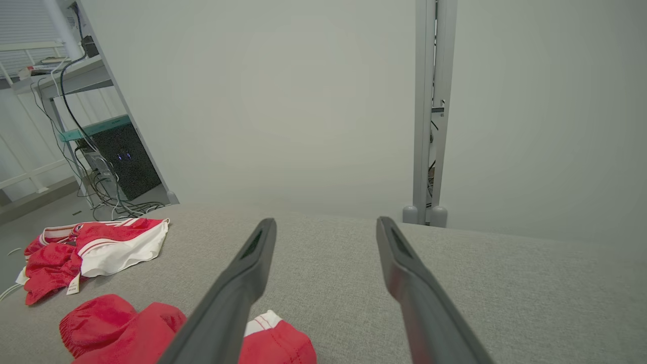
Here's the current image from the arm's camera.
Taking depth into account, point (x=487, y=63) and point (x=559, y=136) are 204 millimetres apart.
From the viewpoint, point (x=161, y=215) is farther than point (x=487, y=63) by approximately 96 millimetres.
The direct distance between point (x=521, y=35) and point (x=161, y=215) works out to 808 millimetres.
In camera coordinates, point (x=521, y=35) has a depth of 425 millimetres.
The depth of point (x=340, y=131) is 640 millimetres.
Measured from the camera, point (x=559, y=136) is 470 millimetres away.
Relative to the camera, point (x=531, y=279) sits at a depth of 267 millimetres.
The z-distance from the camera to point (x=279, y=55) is 608 millimetres.
